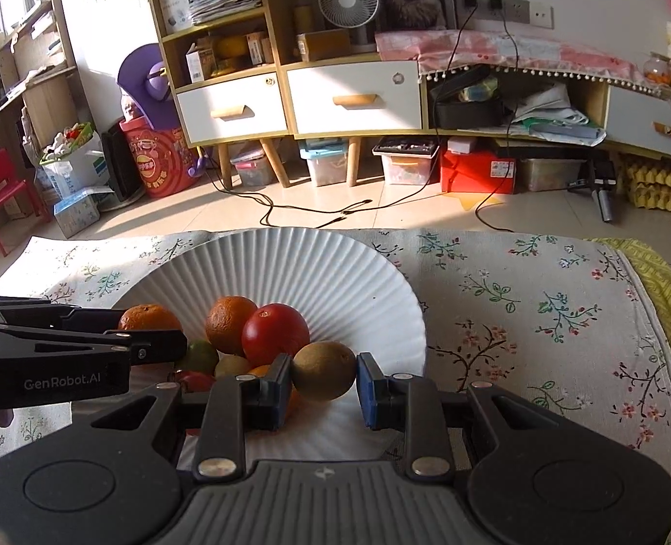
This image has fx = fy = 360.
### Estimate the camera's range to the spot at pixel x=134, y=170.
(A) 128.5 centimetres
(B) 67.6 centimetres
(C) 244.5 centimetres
A

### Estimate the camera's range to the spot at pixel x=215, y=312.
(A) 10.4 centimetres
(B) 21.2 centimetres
B

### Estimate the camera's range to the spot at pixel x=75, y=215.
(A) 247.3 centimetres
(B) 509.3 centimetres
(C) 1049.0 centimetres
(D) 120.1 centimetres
D

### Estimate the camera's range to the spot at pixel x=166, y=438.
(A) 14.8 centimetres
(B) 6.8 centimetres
B

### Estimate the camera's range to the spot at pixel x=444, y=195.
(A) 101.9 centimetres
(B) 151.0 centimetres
A

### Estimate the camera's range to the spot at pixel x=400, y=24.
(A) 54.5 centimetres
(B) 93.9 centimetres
B

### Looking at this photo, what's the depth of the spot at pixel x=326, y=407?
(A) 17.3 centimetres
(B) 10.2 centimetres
A

